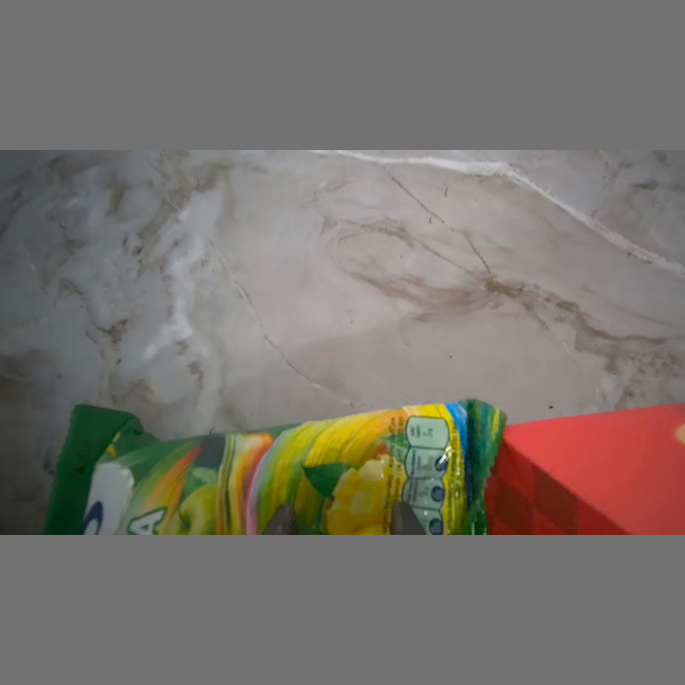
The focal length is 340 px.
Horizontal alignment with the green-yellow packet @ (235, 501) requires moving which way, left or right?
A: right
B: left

B

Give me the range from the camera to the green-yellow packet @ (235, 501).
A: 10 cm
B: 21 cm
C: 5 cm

A

